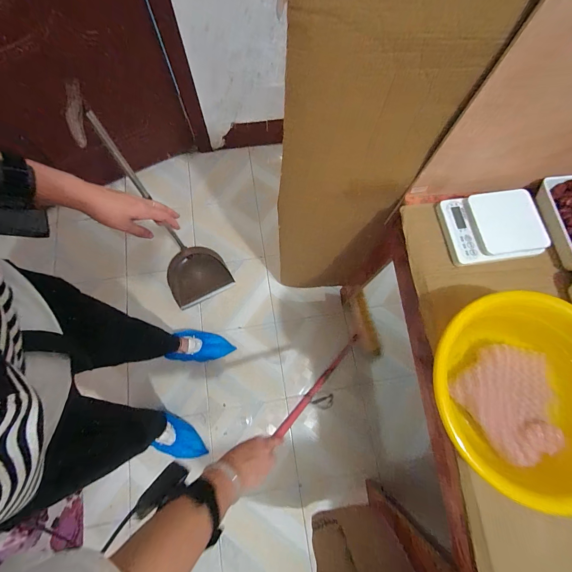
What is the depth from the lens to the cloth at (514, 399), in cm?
46.4
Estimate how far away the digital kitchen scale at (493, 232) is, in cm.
55.8
